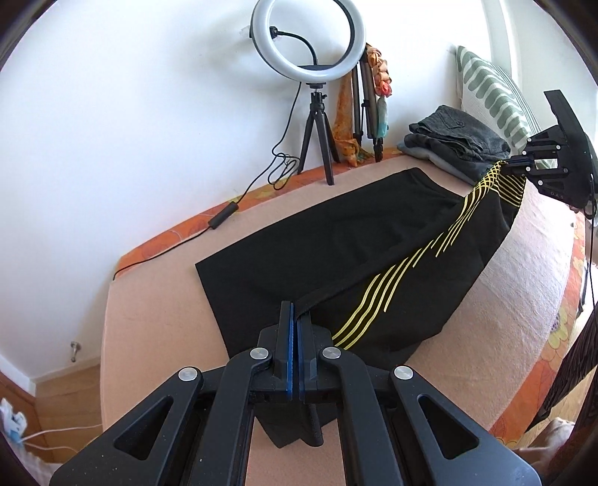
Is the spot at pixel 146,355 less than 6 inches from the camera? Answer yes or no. no
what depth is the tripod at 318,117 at 17.0 inches
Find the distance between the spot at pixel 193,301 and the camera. 12.1 inches
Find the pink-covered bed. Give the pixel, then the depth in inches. 149,318, 11.7 inches
